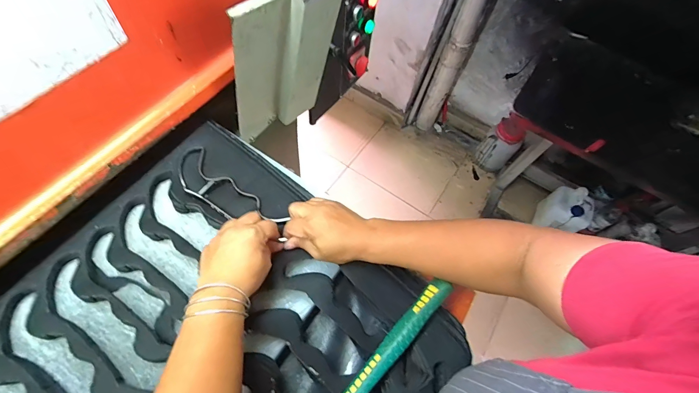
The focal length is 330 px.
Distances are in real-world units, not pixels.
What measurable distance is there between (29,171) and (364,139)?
1520 millimetres

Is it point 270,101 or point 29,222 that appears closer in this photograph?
point 29,222

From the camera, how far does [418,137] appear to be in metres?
1.988

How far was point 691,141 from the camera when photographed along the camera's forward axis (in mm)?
1094

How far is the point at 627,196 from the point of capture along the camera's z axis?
1556 millimetres

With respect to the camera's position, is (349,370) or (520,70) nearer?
(349,370)

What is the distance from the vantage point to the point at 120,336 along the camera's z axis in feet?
1.377

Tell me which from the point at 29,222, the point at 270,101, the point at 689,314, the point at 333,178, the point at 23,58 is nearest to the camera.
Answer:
the point at 689,314

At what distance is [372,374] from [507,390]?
18.3 centimetres

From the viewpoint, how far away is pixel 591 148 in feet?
3.331

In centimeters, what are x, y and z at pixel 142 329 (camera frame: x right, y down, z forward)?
(-25.2, 16.2, 40.6)

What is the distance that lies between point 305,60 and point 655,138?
4.189 ft

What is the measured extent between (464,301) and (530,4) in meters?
1.376

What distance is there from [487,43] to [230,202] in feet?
4.995

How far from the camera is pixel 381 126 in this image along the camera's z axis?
1925mm

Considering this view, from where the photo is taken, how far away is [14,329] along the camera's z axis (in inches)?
16.13

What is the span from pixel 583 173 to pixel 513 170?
0.394 m

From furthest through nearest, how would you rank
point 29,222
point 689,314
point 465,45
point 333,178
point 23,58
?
1. point 333,178
2. point 465,45
3. point 29,222
4. point 23,58
5. point 689,314

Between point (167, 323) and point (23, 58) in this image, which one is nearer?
point (23, 58)

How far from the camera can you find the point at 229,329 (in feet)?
1.065

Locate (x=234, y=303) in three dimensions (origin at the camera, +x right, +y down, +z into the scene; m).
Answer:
(-0.121, 0.113, 0.353)

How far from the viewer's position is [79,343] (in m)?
0.390

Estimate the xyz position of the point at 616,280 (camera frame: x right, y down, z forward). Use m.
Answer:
(0.202, 0.063, 0.253)
